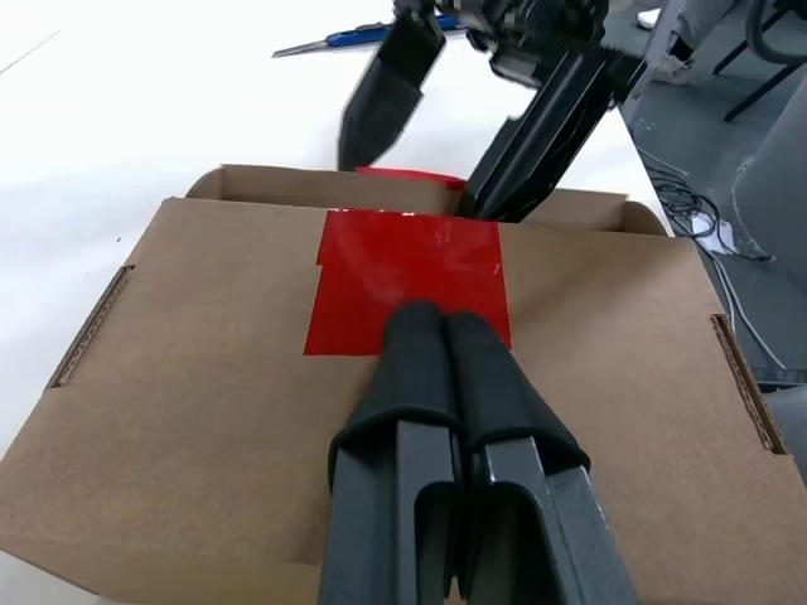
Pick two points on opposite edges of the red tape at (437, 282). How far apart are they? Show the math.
True span ≈ 4.6 cm
Endpoints: (318, 282), (505, 282)
Span in pixels = 505 − 318 = 187 px
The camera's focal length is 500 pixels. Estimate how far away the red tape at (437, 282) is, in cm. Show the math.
Depth = focal length × true span ÷ span in pixels = 500 × 4.6 ÷ 187 = 12.3 cm
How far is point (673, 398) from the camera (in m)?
0.11
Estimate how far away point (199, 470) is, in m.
0.09
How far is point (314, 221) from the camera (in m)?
0.14
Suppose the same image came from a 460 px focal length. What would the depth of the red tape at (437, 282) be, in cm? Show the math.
Depth = focal length × true span ÷ span in pixels = 460 × 4.6 ÷ 187 = 11.3 cm
